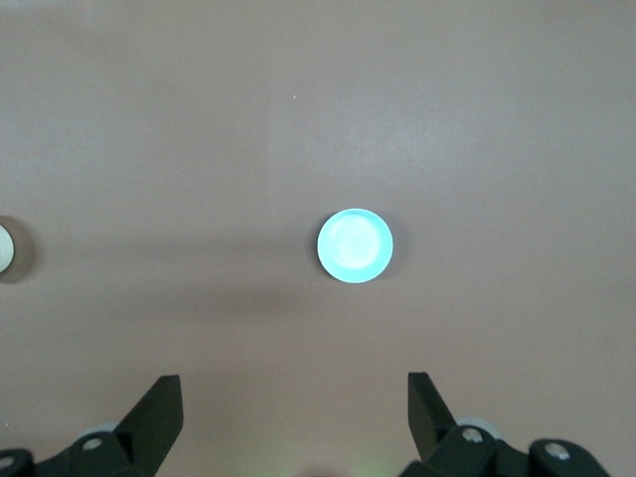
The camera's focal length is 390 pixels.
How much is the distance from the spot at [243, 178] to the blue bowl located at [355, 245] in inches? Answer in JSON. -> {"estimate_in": 8.5}
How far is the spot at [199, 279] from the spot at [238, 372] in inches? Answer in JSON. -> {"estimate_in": 7.1}
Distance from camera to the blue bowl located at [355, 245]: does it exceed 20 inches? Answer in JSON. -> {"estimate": true}
